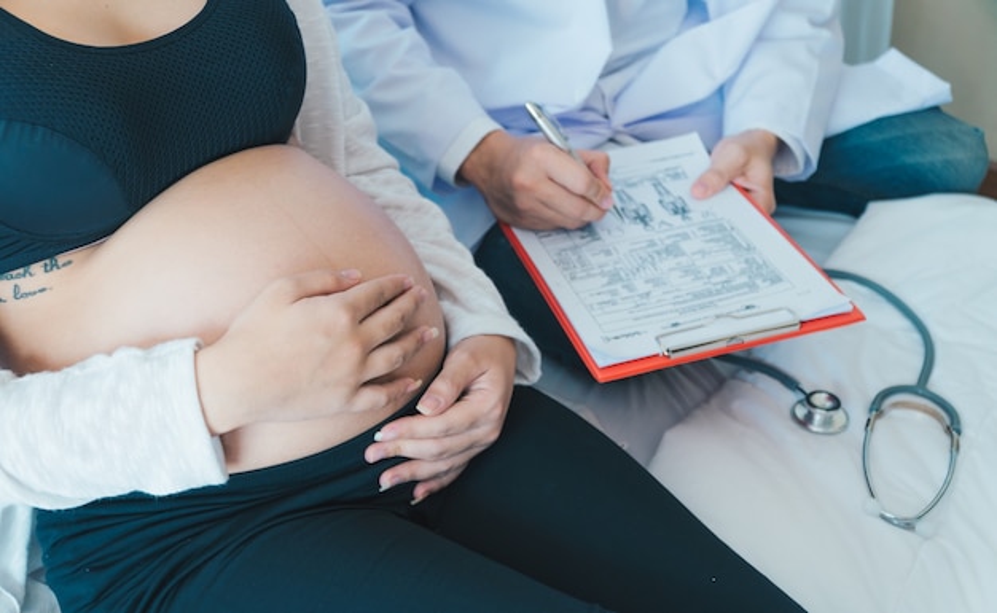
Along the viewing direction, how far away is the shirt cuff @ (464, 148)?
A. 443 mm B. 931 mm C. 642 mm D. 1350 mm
D.
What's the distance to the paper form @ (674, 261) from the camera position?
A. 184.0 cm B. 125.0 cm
B.
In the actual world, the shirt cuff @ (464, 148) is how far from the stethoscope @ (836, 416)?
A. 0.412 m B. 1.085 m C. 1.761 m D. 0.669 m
A.
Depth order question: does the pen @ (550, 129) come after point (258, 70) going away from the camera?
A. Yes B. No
A.
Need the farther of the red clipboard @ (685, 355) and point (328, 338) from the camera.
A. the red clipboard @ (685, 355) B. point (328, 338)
A.
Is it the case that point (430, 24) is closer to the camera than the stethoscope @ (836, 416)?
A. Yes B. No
B.
